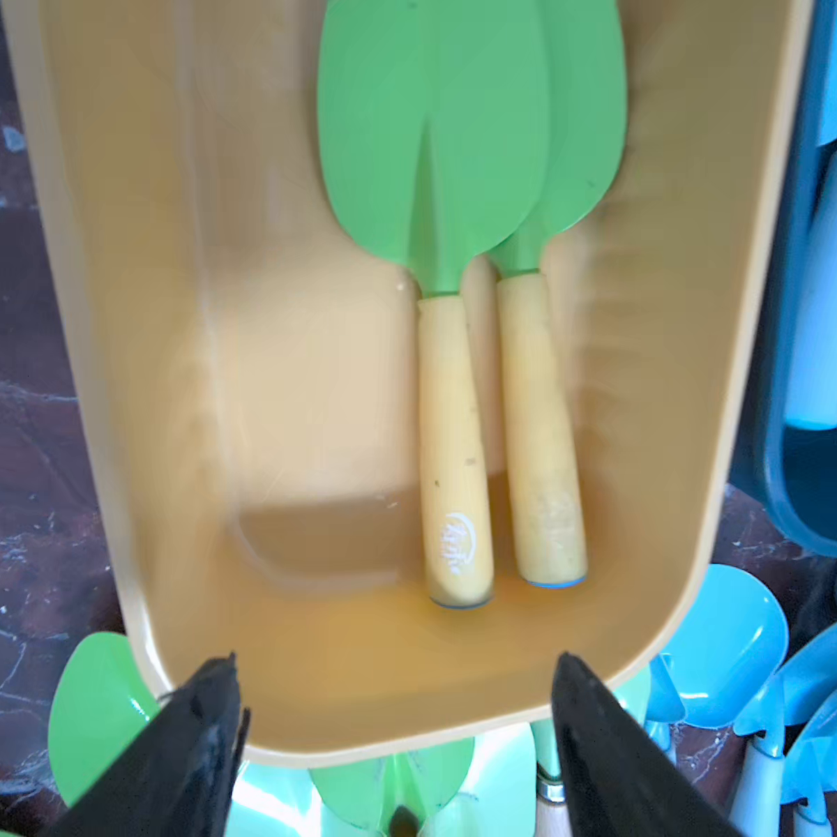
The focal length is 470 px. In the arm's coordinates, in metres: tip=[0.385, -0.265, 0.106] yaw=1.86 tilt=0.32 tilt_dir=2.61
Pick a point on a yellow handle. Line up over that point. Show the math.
Yellow handle: at (453, 483)
Where the gripper would land: (337, 496)
Offset right in the image ≈ 0.034 m
Offset up in the image ≈ 0.014 m
Image right, in the arm's axes = (cos(yaw), sin(yaw)) = (cos(1.86), sin(1.86)) = (-0.285, 0.958)
Image up, in the arm's axes = (-sin(yaw), cos(yaw)) = (-0.958, -0.285)
Move = offset right × image right + offset up × image up = 0.034 × (-0.285, 0.958) + 0.014 × (-0.958, -0.285) = (-0.023, 0.029) m
Target = tip + move = (0.385, -0.265) + (-0.023, 0.029) = (0.362, -0.236) m
Length of the move = √((-0.023)² + 0.029²) = 0.037 m
Lined up already (within 0.02 m)? 0.037 ≥ 0.02, so no
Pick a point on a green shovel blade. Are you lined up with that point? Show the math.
Green shovel blade: at (434, 79)
Where the gripper would land: (337, 496)
Offset right in the image ≈ 0.030 m
Offset up in the image ≈ 0.127 m
Image right, in the arm's axes = (cos(yaw), sin(yaw)) = (cos(1.86), sin(1.86)) = (-0.285, 0.958)
Image up, in the arm's axes = (-sin(yaw), cos(yaw)) = (-0.958, -0.285)
Move = offset right × image right + offset up × image up = 0.030 × (-0.285, 0.958) + 0.127 × (-0.958, -0.285) = (-0.130, -0.007) m
Target = tip + move = (0.385, -0.265) + (-0.130, -0.007) = (0.255, -0.272) m
Length of the move = √((-0.130)² + (-0.007)²) = 0.130 m
Lined up (within 0.02 m)? 0.130 ≥ 0.02, so no
